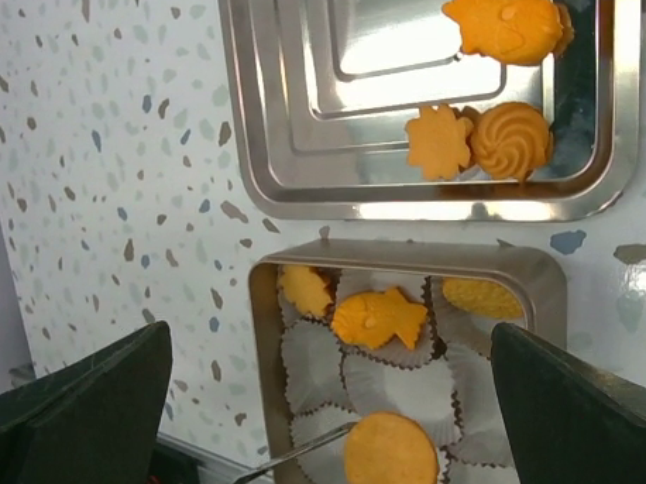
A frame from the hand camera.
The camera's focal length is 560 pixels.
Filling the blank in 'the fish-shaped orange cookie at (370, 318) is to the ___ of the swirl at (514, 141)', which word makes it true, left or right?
left
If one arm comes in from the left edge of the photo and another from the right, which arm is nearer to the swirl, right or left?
right
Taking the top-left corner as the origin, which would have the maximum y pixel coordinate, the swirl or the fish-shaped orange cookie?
the fish-shaped orange cookie
